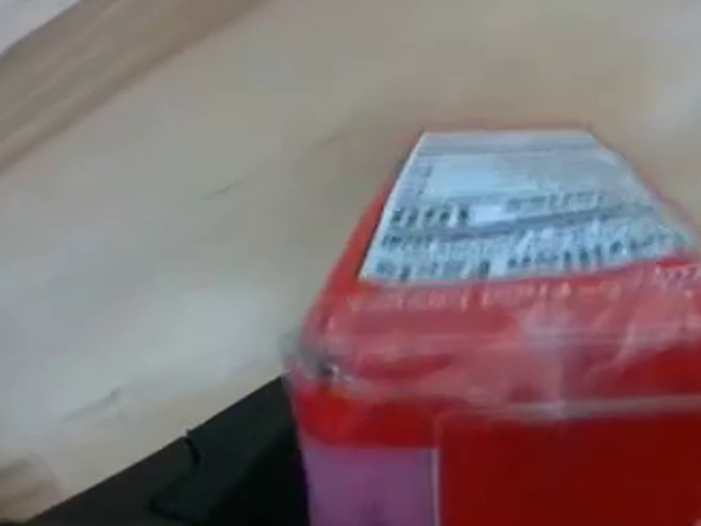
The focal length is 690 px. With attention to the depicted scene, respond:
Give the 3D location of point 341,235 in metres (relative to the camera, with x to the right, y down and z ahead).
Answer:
(-0.001, -0.007, 0.178)

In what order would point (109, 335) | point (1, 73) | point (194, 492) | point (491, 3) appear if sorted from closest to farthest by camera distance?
point (194, 492) → point (491, 3) → point (1, 73) → point (109, 335)

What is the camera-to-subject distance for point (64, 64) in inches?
6.97

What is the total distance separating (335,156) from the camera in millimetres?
172

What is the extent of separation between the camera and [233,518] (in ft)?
0.22

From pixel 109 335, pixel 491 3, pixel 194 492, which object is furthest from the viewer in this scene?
pixel 109 335

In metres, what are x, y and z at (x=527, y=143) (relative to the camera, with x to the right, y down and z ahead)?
(0.038, -0.026, 0.145)

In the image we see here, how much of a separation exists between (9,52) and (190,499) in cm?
15.0

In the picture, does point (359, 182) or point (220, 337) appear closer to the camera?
point (359, 182)

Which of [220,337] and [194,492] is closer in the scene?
[194,492]

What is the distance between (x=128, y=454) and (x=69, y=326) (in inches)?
1.65

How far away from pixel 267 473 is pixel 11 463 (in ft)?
0.58

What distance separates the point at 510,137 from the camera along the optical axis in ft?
0.50

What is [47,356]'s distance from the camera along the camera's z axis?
0.21 m

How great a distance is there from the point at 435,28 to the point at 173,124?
6.8cm

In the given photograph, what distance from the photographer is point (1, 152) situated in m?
0.19

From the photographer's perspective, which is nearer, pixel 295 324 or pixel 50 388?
pixel 295 324

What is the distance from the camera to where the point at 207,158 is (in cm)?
17.8

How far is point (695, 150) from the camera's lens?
15.4 cm

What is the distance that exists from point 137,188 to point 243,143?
0.101 feet

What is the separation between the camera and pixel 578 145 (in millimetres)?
145

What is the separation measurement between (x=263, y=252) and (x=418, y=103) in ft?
0.18

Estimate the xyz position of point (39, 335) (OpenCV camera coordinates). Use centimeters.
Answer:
(-8.4, 2.0, 20.5)
